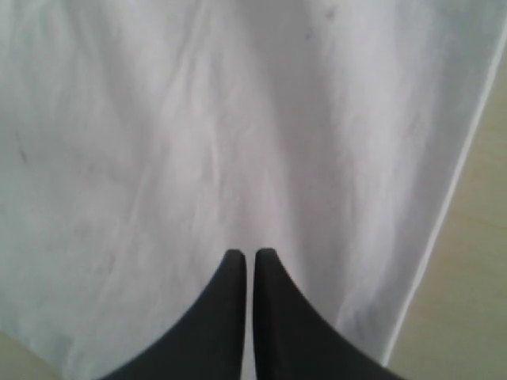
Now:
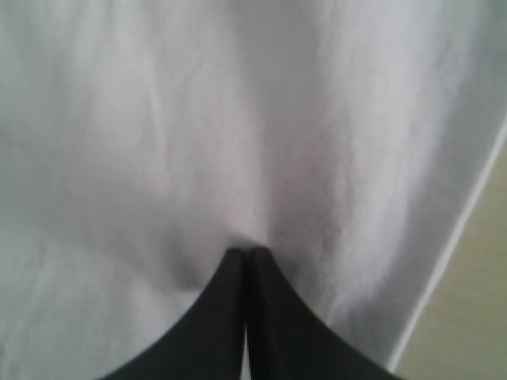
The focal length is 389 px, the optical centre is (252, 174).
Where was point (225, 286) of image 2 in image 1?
on the gripper
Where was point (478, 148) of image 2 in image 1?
[444, 184]
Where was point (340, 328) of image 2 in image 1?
[347, 320]
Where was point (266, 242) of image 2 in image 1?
[292, 251]
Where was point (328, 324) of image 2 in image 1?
[338, 317]
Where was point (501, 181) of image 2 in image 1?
[461, 208]
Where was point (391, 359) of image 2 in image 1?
[387, 346]
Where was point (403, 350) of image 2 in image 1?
[396, 338]
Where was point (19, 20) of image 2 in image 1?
[123, 87]
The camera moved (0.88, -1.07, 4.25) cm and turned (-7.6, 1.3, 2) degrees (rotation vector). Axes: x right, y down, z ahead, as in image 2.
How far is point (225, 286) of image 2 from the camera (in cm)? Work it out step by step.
Same point in image 1: it moves with the camera, so can't triangulate
Estimated depth ≈ 9.2 cm
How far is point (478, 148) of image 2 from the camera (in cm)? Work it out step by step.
Same point in image 1: (444, 184)
Lens distortion: small
Corrected for the turn = (444, 184) rotated by (7.6, -1.3, -2) degrees = (434, 126)
Shift in x = 434 − 478 = -44 px
Pixels from centre = 434 − 252 = 182 px
Depth = (focal length × move right − pixels from centre × move ahead) ÷ shift = (389 × 0.88 − 182 × 4.25) ÷ (-44) = (342.32 − 773.5) ÷ (-44) = -431.18 ÷ (-44) = 9.8 cm
